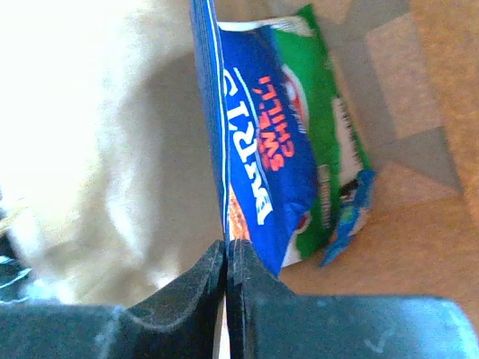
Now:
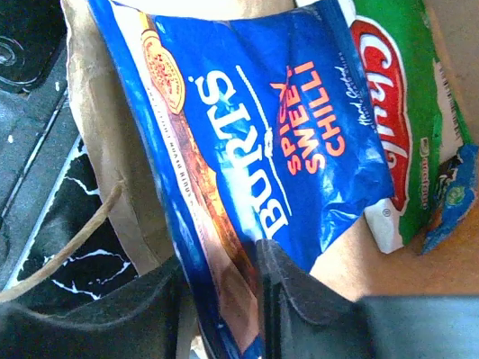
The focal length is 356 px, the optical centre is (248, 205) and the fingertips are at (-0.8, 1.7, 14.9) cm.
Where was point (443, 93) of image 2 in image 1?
[342, 124]
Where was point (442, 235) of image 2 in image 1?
[338, 249]
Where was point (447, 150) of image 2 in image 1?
[346, 175]
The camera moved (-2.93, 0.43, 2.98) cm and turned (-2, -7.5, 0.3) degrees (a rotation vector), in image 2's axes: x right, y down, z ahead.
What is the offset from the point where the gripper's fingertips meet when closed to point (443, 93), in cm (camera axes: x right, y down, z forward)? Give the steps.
In image 1: (342, 124)
Lens distortion: small
Without the rotation = (342, 124) rotated by (2, 7.5, -0.3) degrees = (395, 106)
Parallax in x = 395 - 443 = -48 px
Pixels from centre = 395 - 248 = 147 px
Depth = (focal length * move right - pixels from centre * move ahead) / parallax = (356 * (-2.93) - 147 * 2.98) / (-48) = (-1043.08 - 438.06) / (-48) = -1481.14 / (-48) = 30.9 cm
Right of the camera ~ 17.2 cm
Down from the camera ~ -9.9 cm
Offset = (right, down, depth) - fingertips = (17.2, -9.9, 30.9) - (-0.8, 1.7, 14.9) = (18.0, -11.6, 16.0) cm
Between the fingers? no
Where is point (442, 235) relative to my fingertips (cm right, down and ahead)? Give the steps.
In image 1: (338, 249)
Lens distortion: small
Without the rotation = (338, 249) rotated by (2, 7.5, -0.3) degrees = (389, 237)
Parallax in x = 389 - 442 = -53 px
Pixels from centre = 389 - 248 = 141 px
Depth = (focal length * move right - pixels from centre * move ahead) / parallax = (356 * (-2.93) - 141 * 2.98) / (-53) = (-1043.08 - 420.18) / (-53) = -1463.26 / (-53) = 27.6 cm
Right of the camera ~ 15.3 cm
Down from the camera ~ 2.3 cm
Offset = (right, down, depth) - fingertips = (15.3, 2.3, 27.6) - (-0.8, 1.7, 14.9) = (16.1, 0.6, 12.7) cm
Between the fingers? no
